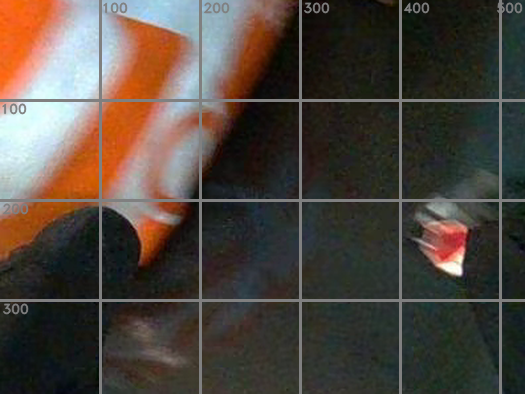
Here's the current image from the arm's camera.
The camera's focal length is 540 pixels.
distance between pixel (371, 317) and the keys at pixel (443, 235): 0.054 metres
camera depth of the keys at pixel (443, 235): 0.268 metres
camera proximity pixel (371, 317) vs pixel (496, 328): pixel (496, 328)
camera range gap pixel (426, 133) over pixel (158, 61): 0.079 metres
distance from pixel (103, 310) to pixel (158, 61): 0.161 metres
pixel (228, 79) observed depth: 0.279 metres
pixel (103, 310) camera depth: 0.087 metres
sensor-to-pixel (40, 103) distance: 0.192 metres
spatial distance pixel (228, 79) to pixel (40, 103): 0.110 metres
